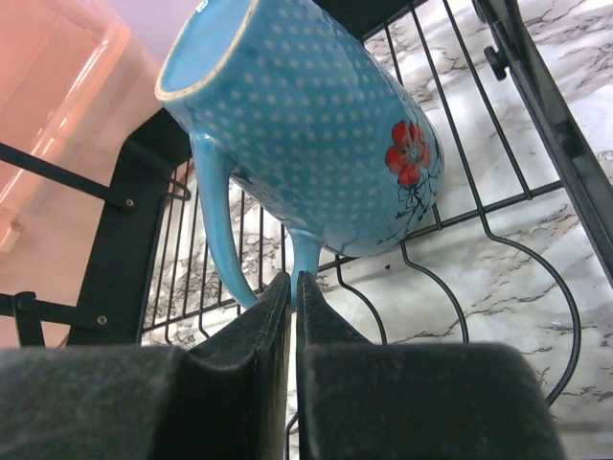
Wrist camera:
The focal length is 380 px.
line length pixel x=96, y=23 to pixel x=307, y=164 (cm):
24.6
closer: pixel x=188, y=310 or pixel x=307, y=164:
pixel x=307, y=164
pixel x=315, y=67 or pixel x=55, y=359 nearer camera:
pixel x=55, y=359
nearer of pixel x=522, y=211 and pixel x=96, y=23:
pixel x=522, y=211
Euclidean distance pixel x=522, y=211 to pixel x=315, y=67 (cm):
11.3
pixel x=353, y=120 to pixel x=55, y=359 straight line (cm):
11.4
